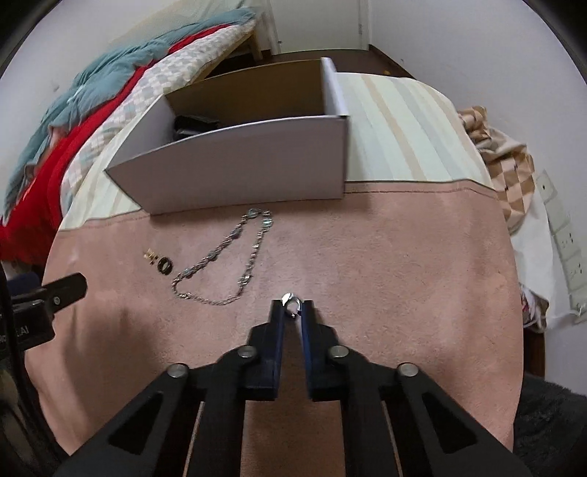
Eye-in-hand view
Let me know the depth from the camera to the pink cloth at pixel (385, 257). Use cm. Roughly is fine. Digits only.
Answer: 14
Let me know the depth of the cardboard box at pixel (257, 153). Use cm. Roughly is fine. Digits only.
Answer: 12
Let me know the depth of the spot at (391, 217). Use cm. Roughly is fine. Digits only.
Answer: 15
